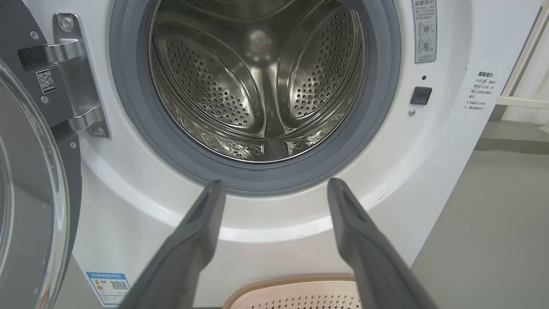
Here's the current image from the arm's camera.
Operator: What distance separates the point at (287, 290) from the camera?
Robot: Approximately 46.3 cm.
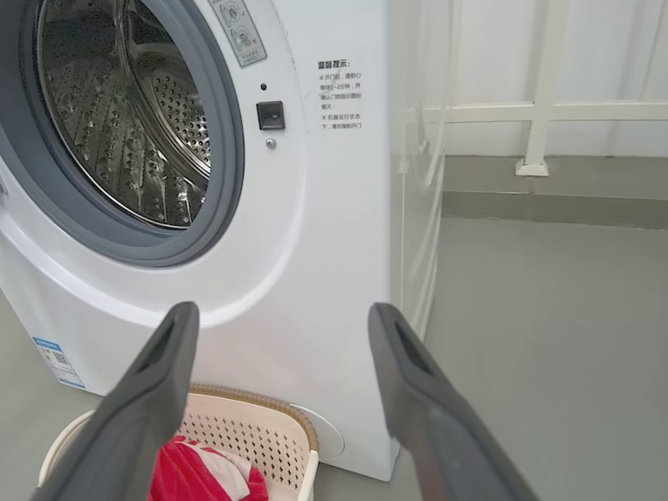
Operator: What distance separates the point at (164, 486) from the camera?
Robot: Approximately 40.8 cm.
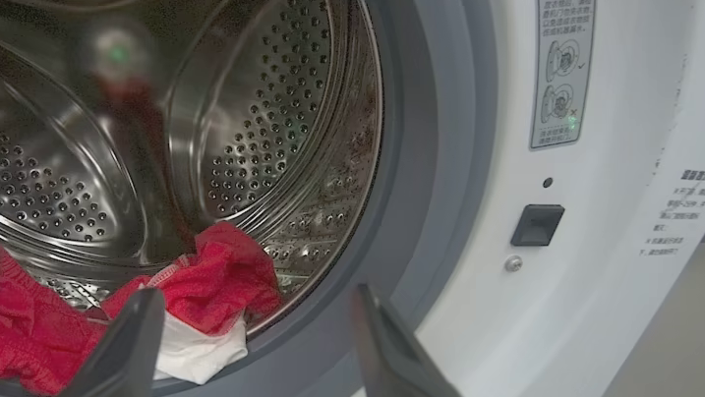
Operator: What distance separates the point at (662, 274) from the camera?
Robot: Approximately 28.7 cm.
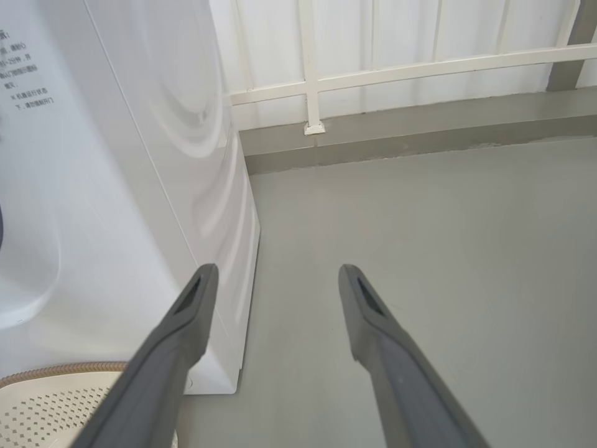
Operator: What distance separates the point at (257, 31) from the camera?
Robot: Approximately 92.9 cm.
